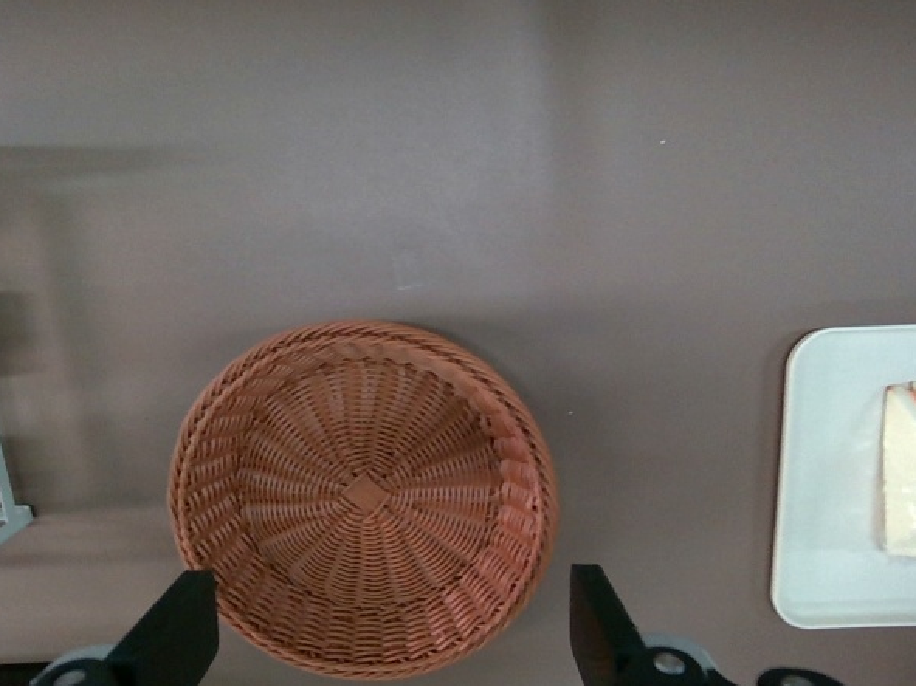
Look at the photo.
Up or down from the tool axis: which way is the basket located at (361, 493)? Down.
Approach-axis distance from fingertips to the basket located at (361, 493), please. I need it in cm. 32.9 centimeters.
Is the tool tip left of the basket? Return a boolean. False
